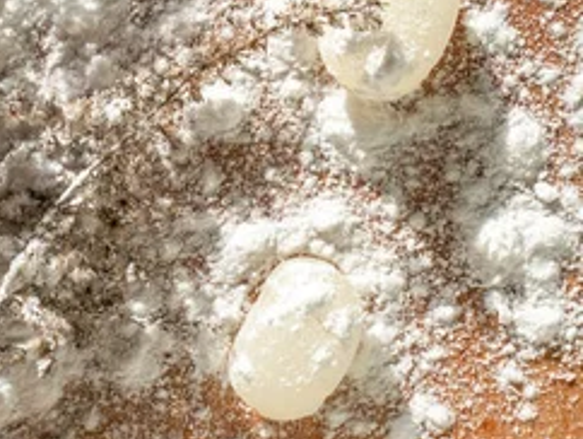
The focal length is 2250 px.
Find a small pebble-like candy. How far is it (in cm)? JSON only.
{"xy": [297, 341], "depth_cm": 30.2}
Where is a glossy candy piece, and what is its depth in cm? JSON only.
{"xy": [389, 18], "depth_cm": 30.1}
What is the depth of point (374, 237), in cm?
31.4
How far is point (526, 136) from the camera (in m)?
0.312
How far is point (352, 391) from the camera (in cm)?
31.4
